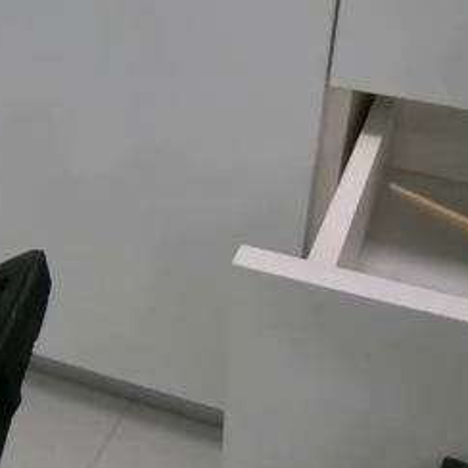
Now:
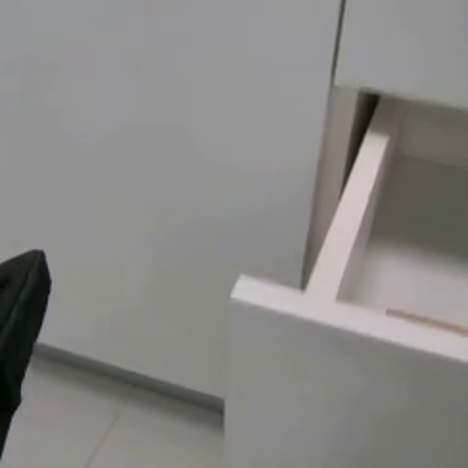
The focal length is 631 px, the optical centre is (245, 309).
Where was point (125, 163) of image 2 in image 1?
[127, 169]
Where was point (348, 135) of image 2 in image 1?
[342, 139]
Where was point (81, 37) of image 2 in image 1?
[87, 45]
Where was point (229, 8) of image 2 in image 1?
[228, 15]
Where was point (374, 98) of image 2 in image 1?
[368, 101]
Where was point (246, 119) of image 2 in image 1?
[244, 122]
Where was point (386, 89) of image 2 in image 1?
[377, 92]
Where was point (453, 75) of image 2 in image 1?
[442, 75]
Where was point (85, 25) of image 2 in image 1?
[90, 34]
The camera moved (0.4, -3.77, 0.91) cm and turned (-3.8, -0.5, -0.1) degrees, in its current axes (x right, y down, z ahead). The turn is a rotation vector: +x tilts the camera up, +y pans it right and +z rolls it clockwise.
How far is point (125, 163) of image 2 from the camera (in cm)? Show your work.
Same point in image 1: (127, 169)
Lens distortion: small
With the camera's turn undone = (127, 169) rotated by (3.8, 0.5, 0.1) degrees = (131, 124)
Disparity in y = 124 - 163 = -39 px
Pixels from centre = 124 - 309 = -185 px
Depth = (focal length · move down - pixels from centre · move ahead) / disparity = (631 · (-3.77) - (-185) · 0.91) / (-39) = (-2378.87 - (-168.35)) / (-39) = -2210.52 / (-39) = 56.7 cm
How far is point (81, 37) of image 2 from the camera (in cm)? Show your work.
Same point in image 1: (87, 45)
Lens distortion: small
With the camera's turn undone = (87, 45) rotated by (3.8, 0.5, 0.1) degrees = (89, -5)
Disparity in y = -5 - 37 = -42 px
Pixels from centre = -5 - 309 = -314 px
Depth = (focal length · move down - pixels from centre · move ahead) / disparity = (631 · (-3.77) - (-314) · 0.91) / (-42) = (-2378.87 - (-285.74)) / (-42) = -2093.13 / (-42) = 49.8 cm
